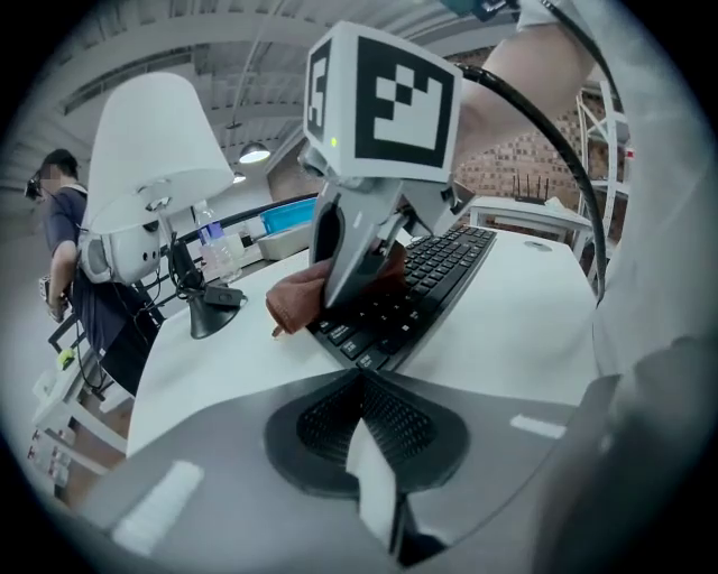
Input: The spot at pixel (439,271) or the cloth at (294,299): which one is nearer the camera?
Output: The cloth at (294,299).
Input: For the log: distance between the cloth at (294,299) and the spot at pixel (450,182)?
Output: 138mm.
Input: Compute the depth of the spot at pixel (385,231) in camera coordinates.
Output: 107mm.
Input: what depth is the spot at pixel (450,182) at
Output: 83mm.
